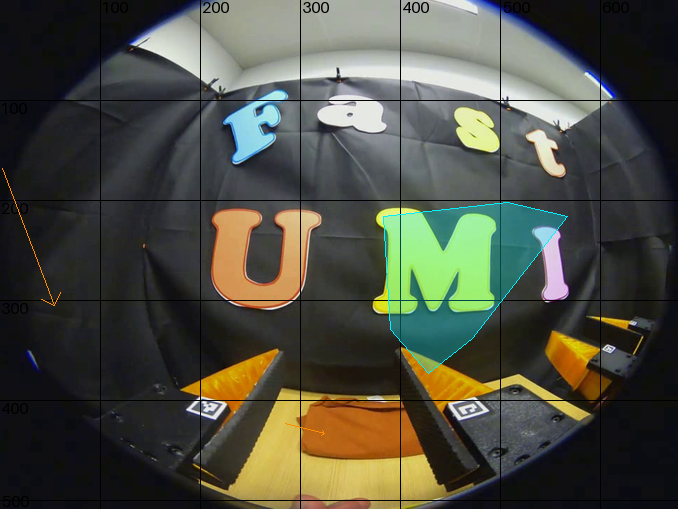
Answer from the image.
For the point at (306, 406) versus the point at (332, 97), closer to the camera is the point at (306, 406).
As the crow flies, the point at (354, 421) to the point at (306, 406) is 6 in.
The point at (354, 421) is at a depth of 16 in.
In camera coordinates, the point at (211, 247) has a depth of 22 in.
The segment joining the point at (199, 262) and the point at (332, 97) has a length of 30 in.
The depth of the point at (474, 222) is 20 in.
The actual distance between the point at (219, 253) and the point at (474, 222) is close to 27 in.
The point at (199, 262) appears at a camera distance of 22 in.
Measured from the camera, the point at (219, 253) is 22 in away.
